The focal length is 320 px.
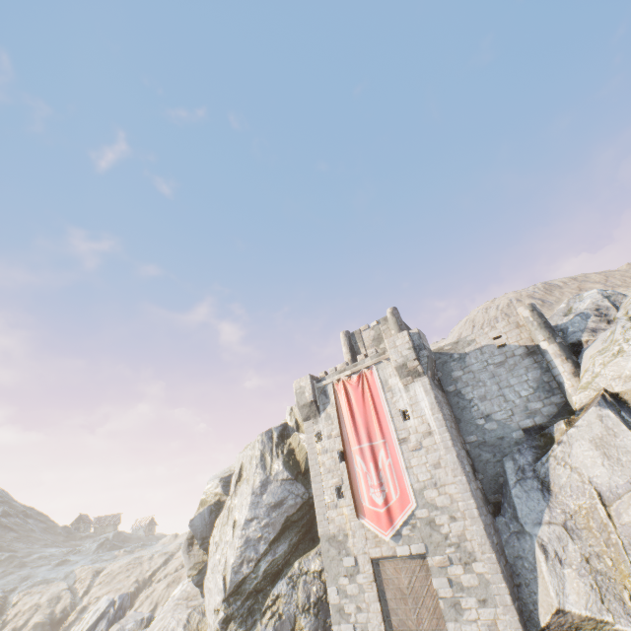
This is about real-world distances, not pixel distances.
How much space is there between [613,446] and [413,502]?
28.8 feet

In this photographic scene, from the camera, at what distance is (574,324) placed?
17969 mm

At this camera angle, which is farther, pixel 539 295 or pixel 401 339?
pixel 539 295

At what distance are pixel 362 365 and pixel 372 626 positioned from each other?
12839mm

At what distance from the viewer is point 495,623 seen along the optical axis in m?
12.7

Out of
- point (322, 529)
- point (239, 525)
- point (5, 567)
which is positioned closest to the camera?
point (322, 529)

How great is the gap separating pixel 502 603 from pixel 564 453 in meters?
6.74

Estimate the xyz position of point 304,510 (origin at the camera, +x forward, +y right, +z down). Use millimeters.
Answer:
(21000, -755, 12961)

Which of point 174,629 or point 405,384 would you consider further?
point 174,629

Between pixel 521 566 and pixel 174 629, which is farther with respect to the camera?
pixel 174 629

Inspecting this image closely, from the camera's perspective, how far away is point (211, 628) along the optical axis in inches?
795

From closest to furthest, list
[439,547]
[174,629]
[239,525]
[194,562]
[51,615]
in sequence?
1. [439,547]
2. [239,525]
3. [174,629]
4. [194,562]
5. [51,615]

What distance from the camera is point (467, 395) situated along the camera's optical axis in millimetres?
19000

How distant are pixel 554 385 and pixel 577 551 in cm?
753

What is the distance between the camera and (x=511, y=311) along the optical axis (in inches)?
3088

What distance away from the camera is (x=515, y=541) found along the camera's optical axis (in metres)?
14.5

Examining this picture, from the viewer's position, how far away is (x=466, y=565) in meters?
13.9

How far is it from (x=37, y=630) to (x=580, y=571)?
56300mm

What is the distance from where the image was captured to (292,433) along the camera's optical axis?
25438 mm

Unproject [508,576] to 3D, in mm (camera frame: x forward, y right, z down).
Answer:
(13664, 8348, 11294)

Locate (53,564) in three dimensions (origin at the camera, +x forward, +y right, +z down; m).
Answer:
(59.62, -49.47, 47.05)

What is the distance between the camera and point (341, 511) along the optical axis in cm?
1797

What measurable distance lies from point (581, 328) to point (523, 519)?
10380 mm
